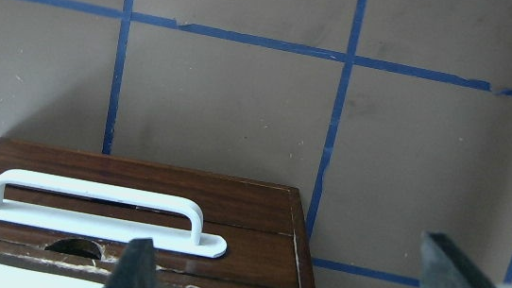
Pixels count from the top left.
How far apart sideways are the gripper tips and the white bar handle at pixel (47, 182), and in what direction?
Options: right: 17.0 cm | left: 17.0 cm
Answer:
left: 17.0 cm
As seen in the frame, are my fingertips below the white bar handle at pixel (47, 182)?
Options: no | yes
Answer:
yes
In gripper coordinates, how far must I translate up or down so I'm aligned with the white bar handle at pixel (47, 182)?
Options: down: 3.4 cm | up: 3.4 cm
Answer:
down: 3.4 cm
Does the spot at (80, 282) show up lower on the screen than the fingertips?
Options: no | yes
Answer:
yes
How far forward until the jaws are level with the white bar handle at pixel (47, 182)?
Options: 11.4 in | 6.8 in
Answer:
6.8 in
